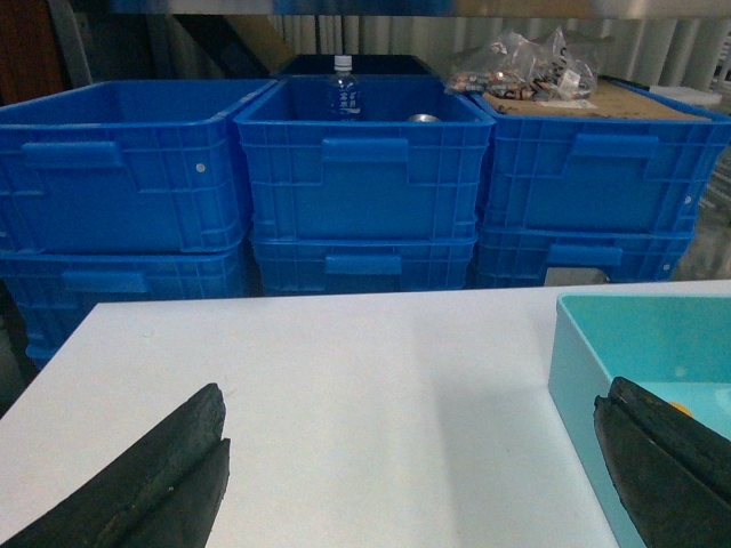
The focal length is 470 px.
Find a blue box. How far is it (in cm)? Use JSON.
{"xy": [379, 177], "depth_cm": 57.8}
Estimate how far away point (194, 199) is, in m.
0.54
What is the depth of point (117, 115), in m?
0.83
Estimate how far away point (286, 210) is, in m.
0.60
